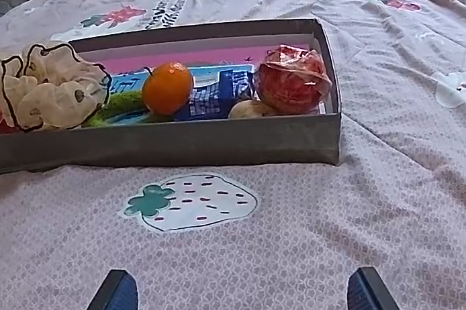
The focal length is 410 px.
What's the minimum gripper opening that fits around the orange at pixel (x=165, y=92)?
Roughly 3.9 centimetres.
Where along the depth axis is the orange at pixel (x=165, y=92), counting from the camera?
27.7 centimetres from the camera.
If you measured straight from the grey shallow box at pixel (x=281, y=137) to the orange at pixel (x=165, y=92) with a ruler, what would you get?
Estimated: 8.6 centimetres.
